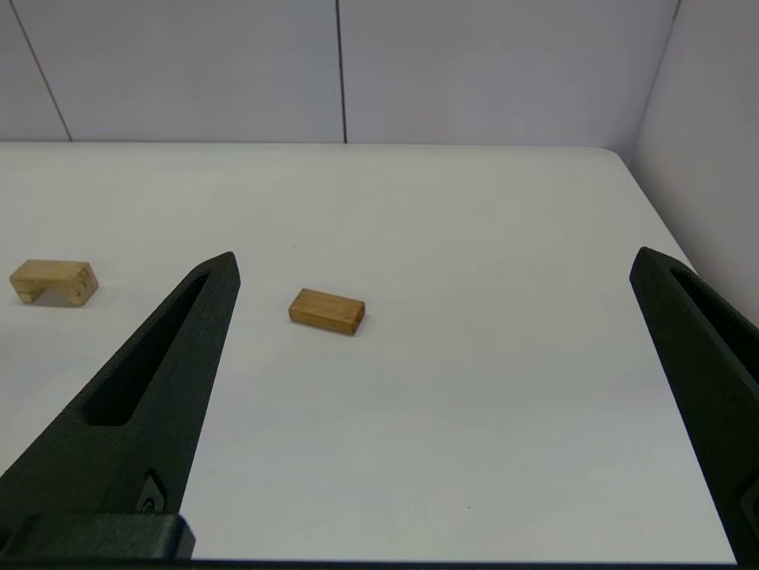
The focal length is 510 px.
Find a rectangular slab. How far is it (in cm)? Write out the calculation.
Location: (327, 309)
Edges: (291, 303), (362, 319)
Apparent size = √((362 - 291)² + (319 - 303)²) = 73 px
True size ≈ 5.9 cm
Depth = focal length × true size / apparent size = 510 × 5.9 / 73 = 41.2 cm
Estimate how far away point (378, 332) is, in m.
0.403
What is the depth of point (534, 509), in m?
0.289
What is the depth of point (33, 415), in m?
0.342
